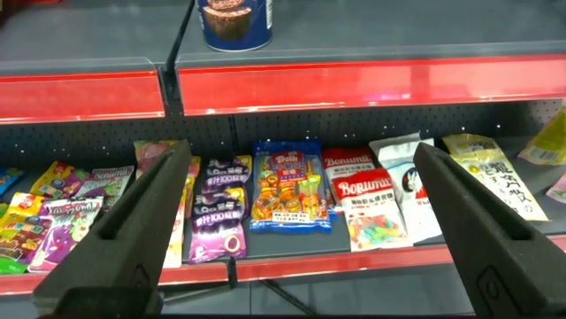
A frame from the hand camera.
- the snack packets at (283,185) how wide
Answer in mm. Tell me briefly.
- I'd estimate 151 mm.
